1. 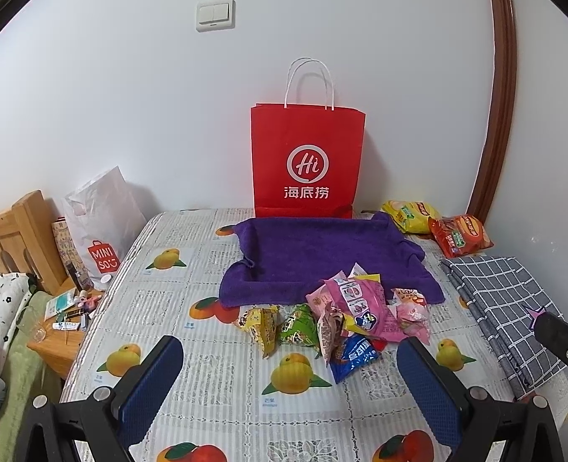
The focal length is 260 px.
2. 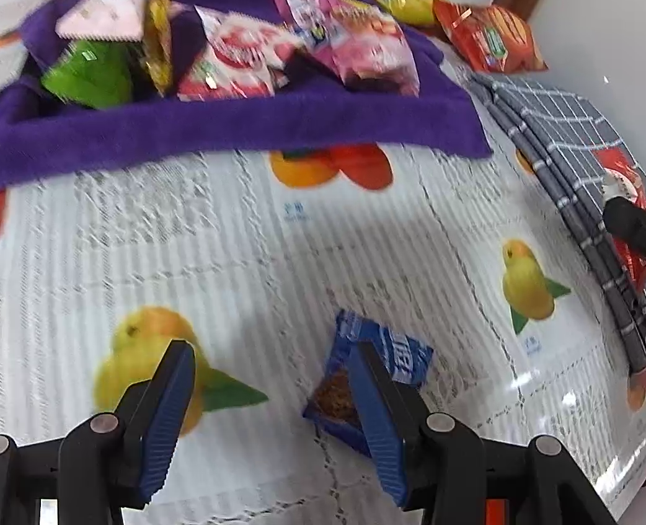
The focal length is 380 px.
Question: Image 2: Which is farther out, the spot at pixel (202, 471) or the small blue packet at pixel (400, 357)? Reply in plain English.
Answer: Of the two, the spot at pixel (202, 471) and the small blue packet at pixel (400, 357), the farther is the small blue packet at pixel (400, 357).

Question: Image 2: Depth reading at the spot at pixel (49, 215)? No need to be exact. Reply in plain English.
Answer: Looking through the camera, the spot at pixel (49, 215) is about 17 cm away.

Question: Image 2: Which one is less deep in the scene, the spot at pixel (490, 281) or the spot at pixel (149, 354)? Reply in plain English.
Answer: Looking at the spot at pixel (490, 281) and the spot at pixel (149, 354), the camera sits closer to the spot at pixel (149, 354).

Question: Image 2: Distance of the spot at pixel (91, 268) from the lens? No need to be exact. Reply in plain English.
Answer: Looking through the camera, the spot at pixel (91, 268) is about 17 cm away.

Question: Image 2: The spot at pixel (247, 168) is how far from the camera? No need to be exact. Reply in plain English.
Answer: From where the picture was taken, the spot at pixel (247, 168) is about 22 cm away.

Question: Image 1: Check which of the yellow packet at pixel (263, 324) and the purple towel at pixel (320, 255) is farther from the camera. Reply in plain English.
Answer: For the yellow packet at pixel (263, 324) versus the purple towel at pixel (320, 255), the deeper object is the purple towel.

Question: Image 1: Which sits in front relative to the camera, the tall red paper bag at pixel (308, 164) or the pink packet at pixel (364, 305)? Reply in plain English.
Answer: Looking at the tall red paper bag at pixel (308, 164) and the pink packet at pixel (364, 305), the camera sits closer to the pink packet.

